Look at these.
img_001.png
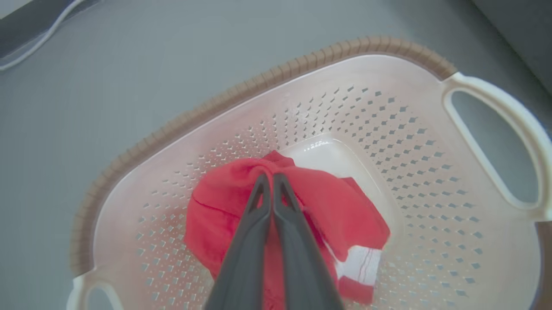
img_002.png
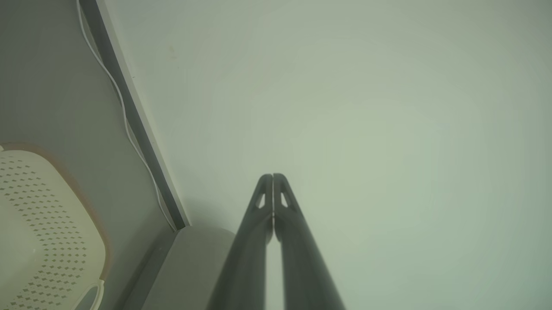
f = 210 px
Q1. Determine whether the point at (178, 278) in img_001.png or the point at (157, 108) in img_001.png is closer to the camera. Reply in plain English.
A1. The nearer one is the point at (178, 278) in img_001.png.

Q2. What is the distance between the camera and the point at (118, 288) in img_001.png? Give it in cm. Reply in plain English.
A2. That's 16.0 centimeters.

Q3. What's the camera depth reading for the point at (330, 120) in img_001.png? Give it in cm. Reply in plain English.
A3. Around 25.4 centimeters.

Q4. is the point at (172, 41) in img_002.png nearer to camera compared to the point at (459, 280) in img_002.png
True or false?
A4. true

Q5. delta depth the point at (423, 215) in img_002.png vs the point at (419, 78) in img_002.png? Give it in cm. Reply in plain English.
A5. That's about 25.0 centimeters.

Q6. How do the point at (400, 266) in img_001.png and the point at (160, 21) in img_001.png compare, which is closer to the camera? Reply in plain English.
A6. I'd say the point at (400, 266) in img_001.png.

